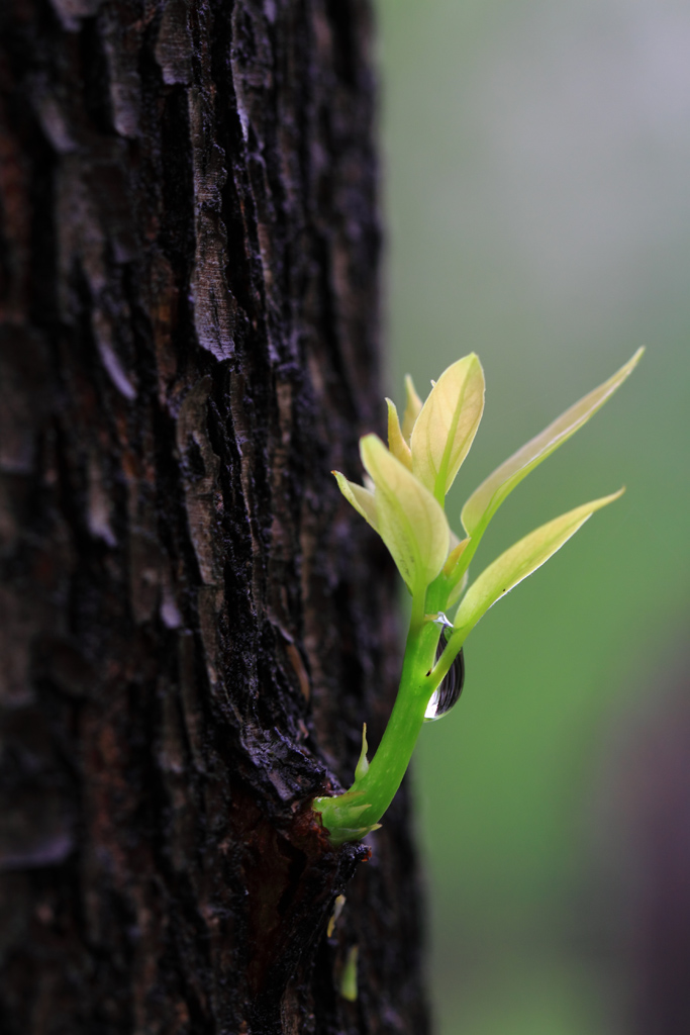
the green stem @ column 394, row 740 z-depth: 3 in.
distance from camera to the young leaf @ column 536, row 453: 3 in.
3D distance between the young leaf @ column 536, row 453 and the green stem @ column 394, row 740: 1 in.
camera range to the new sprout: 3 in.
distance from camera to the water droplet on stem @ column 446, row 686: 3 in.
the spot at column 186, row 533 observed depth: 3 in.
